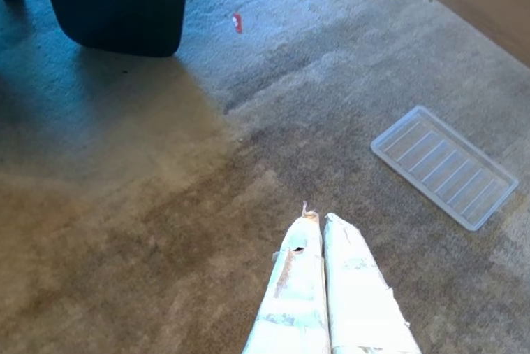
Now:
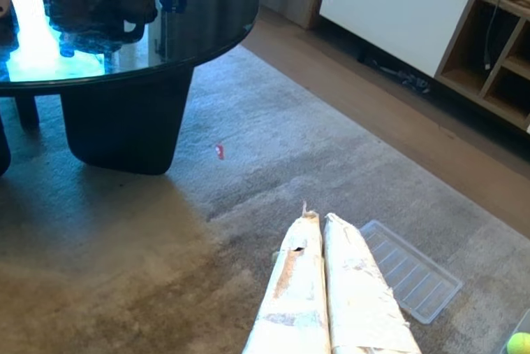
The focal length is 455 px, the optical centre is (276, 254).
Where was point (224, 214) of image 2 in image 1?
[244, 103]
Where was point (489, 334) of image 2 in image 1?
out of view
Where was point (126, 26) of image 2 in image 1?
out of view
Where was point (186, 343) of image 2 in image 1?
[206, 258]
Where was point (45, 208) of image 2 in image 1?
[42, 104]
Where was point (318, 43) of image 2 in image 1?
out of view
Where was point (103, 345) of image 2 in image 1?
[118, 262]
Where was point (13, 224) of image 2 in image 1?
[9, 126]
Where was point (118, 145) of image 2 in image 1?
[115, 22]
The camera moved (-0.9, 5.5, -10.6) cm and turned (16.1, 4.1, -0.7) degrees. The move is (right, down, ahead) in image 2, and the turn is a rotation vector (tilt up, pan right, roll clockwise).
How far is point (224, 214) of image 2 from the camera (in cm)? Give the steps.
Match in image 1: (244, 103)
Lens distortion: small
Without the rotation = (244, 103) rotated by (-16.1, -4.1, 0.7) degrees = (214, 235)
Disparity in y = 235 - 214 = 21 px
Pixels from centre = 235 - 254 = -19 px
Depth = (focal length * move down - pixels from centre * move ahead) / disparity = (455 * 5.5 - (-19) * (-10.6)) / 21 = (2502.5 - 201.4) / 21 = 2301.1 / 21 = 109.6 cm
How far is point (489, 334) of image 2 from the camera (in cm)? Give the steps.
Match in image 1: out of view, so can't triangulate
Estimated depth ≈ 100.6 cm
